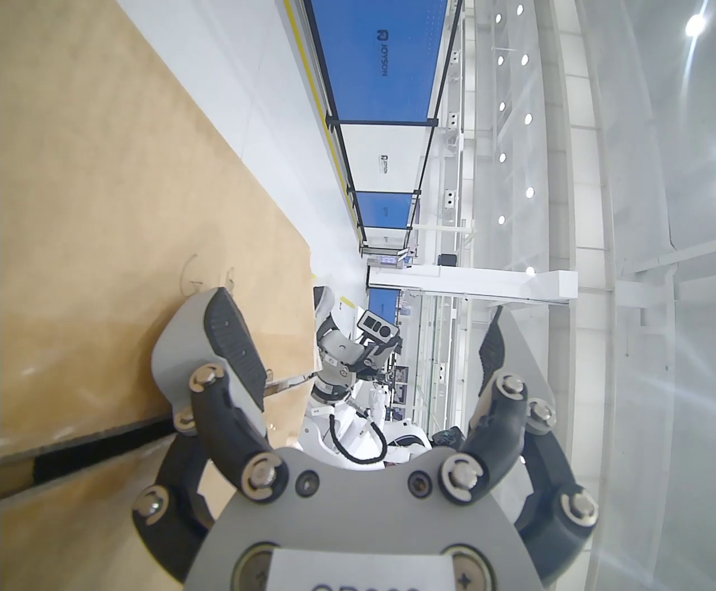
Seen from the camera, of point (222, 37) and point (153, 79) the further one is point (222, 37).
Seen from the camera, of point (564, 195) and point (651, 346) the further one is point (564, 195).
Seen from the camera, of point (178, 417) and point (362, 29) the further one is point (362, 29).
